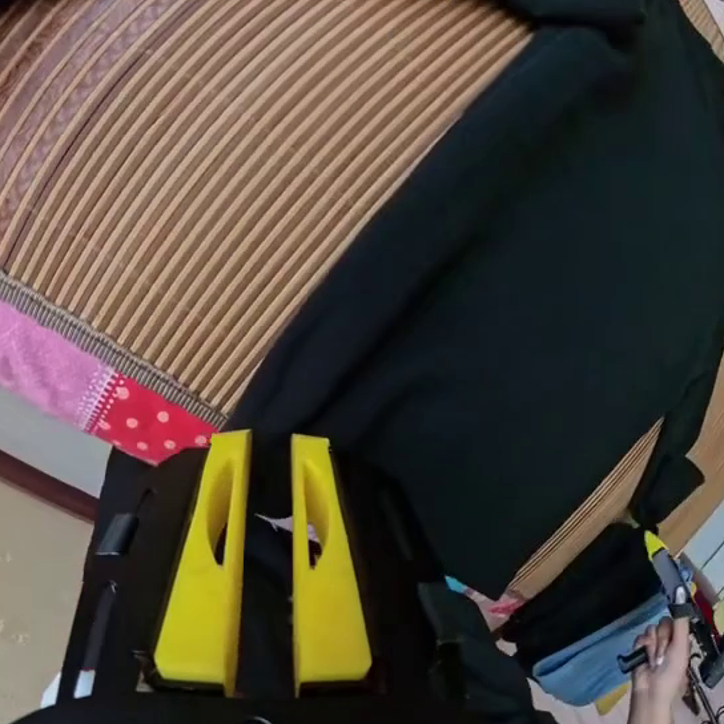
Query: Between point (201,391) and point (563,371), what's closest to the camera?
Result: point (201,391)
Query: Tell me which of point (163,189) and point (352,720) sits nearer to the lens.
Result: point (352,720)
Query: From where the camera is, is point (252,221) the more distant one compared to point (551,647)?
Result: no
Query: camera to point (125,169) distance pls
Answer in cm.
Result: 14.8 centimeters
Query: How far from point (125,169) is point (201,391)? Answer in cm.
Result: 12.9 centimeters
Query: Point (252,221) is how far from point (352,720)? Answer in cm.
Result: 19.8 centimeters
